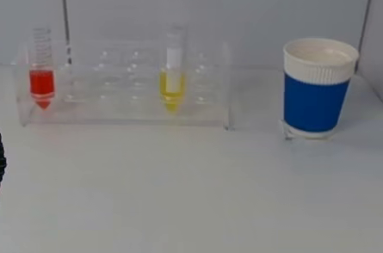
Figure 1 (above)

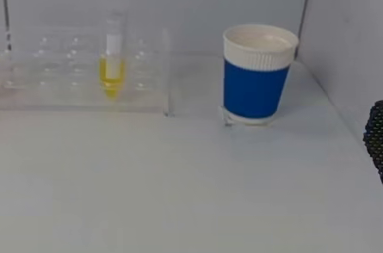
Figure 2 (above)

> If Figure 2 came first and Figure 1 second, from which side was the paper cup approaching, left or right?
left
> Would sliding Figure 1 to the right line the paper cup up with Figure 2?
no
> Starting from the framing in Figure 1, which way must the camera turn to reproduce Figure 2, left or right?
right
